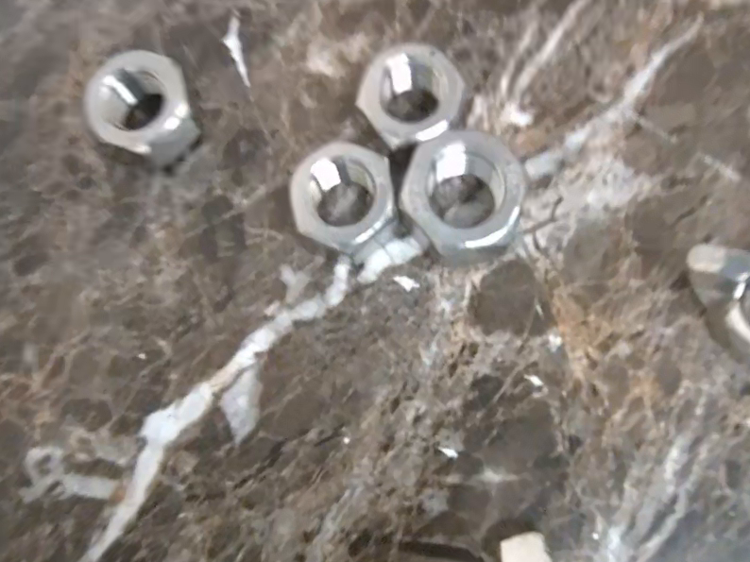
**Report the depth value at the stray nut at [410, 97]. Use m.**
0.14

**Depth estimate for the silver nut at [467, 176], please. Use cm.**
14

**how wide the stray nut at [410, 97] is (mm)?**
21

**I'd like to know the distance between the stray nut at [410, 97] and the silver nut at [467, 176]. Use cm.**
2

